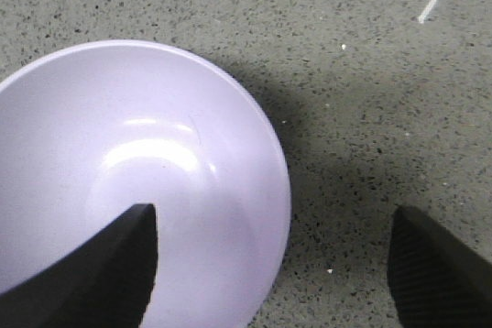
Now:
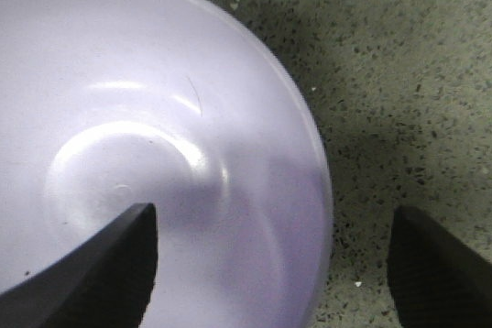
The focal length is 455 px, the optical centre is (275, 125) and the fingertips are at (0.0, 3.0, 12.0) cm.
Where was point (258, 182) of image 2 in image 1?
[241, 186]
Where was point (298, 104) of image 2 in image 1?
[268, 129]
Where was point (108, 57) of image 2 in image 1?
[132, 104]
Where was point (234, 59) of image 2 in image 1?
[220, 96]
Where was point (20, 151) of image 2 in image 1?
[69, 177]
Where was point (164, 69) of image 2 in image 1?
[172, 110]
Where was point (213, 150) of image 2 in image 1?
[209, 168]
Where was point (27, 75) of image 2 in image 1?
[75, 120]
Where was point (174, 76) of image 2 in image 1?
[179, 115]
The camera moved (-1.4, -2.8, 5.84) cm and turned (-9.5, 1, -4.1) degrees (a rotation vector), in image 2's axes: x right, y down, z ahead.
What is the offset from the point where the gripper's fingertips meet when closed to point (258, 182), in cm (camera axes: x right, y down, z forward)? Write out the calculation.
Same point in image 1: (241, 186)
Lens distortion: small
With the camera's turn undone = (241, 186) rotated by (9.5, -1, 4.1) degrees = (232, 107)
Parallax in y = 107 - 182 = -75 px
Pixels from centre = 107 - 125 = -18 px
Depth = (focal length * move down - pixels from centre * move ahead) / parallax = (455 * (-2.8) - (-18) * 5.84) / (-75) = (-1274 - (-105.12)) / (-75) = -1168.88 / (-75) = 15.6 cm
Right of the camera = (x - centre x) * depth / focal length = (258 - 275) * 15.6 / 455 = -0.6 cm
Down from the camera = (y - centre y) * depth / focal length = (182 - 125) * 15.6 / 455 = 2.0 cm
Offset = (right, down, depth) - fingertips = (-0.6, 2.0, 15.6) - (0.0, 3.0, 12.0) = (-0.6, -1.0, 3.6) cm
Between the fingers? no
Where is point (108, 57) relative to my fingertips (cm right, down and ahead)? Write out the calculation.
Same point in image 1: (132, 104)
Lens distortion: small
With the camera's turn undone = (132, 104) rotated by (9.5, -1, 4.1) degrees = (124, 16)
Parallax in y = 16 - 57 = -41 px
Pixels from centre = 16 - 125 = -109 px
Depth = (focal length * move down - pixels from centre * move ahead) / parallax = (455 * (-2.8) - (-109) * 5.84) / (-41) = (-1274 - (-636.56)) / (-41) = -637.44 / (-41) = 15.5 cm
Right of the camera = (x - centre x) * depth / focal length = (108 - 275) * 15.5 / 455 = -5.7 cm
Down from the camera = (y - centre y) * depth / focal length = (57 - 125) * 15.5 / 455 = -2.3 cm
Offset = (right, down, depth) - fingertips = (-5.7, -2.3, 15.5) - (0.0, 3.0, 12.0) = (-5.7, -5.3, 3.5) cm
Between the fingers? no
